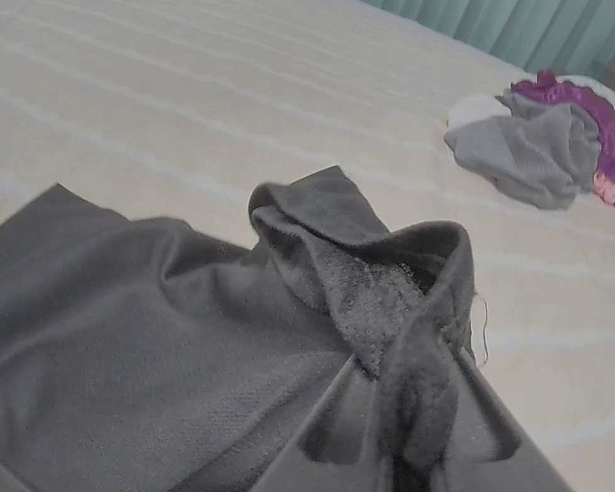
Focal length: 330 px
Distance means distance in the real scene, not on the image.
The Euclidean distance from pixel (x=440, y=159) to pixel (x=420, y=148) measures 2.7 cm.
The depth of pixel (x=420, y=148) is 34.9 cm.
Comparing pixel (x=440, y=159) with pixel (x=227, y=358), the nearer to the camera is pixel (x=227, y=358).
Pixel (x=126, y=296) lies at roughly 17.7 cm from the camera.
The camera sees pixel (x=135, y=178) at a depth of 24.4 cm.
